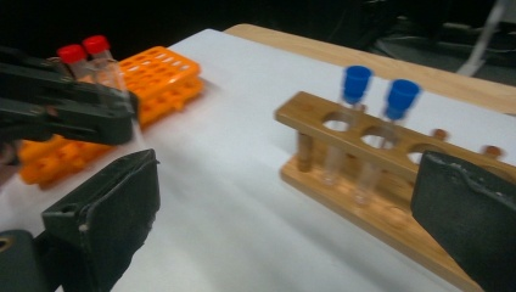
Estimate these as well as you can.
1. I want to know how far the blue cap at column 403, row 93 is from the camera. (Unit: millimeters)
143 millimeters
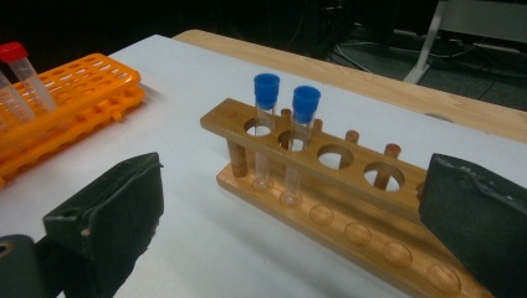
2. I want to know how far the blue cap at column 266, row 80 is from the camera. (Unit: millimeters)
169 millimeters
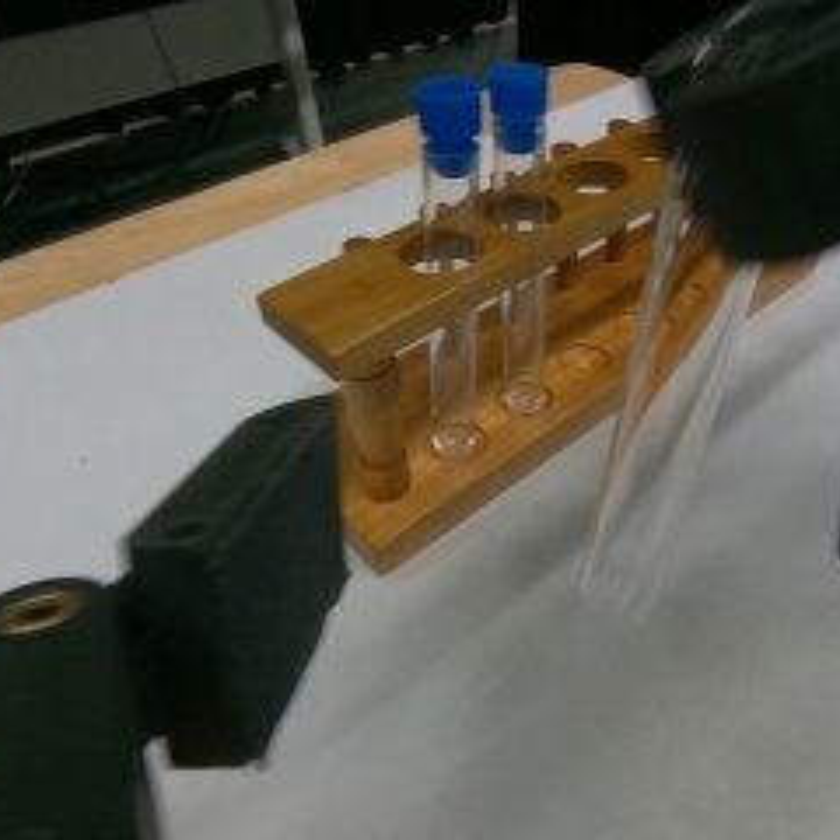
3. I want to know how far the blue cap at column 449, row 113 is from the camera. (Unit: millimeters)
177 millimeters
